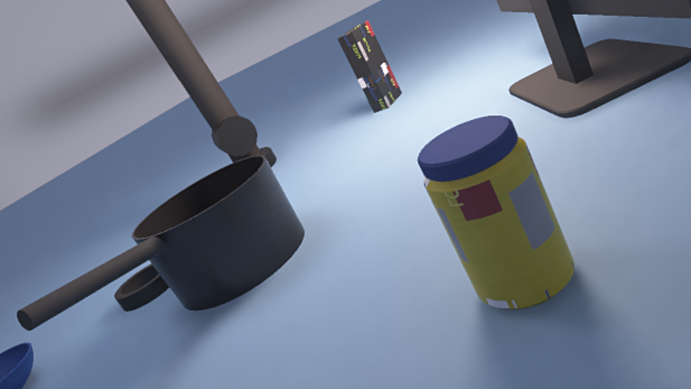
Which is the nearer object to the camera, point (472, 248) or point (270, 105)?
point (472, 248)

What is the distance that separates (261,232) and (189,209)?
0.645 ft

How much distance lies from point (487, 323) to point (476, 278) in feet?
0.113

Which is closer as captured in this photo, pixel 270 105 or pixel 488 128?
pixel 488 128

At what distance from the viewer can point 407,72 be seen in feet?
4.512

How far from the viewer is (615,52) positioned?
742 millimetres

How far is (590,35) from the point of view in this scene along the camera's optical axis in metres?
0.900

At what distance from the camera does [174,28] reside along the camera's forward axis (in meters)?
1.057

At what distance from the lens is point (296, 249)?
27.07 inches

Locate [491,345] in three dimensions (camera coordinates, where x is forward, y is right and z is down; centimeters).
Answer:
(37.6, 10.2, 10.6)

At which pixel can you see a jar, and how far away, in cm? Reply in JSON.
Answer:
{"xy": [496, 212], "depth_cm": 35.6}

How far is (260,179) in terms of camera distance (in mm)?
658

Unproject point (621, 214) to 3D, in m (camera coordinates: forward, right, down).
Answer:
(0.436, 0.224, 0.016)

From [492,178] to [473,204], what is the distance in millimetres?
22

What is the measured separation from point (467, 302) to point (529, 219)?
10.1 centimetres

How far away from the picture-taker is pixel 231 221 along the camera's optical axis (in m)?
0.624

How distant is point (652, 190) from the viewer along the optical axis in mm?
445
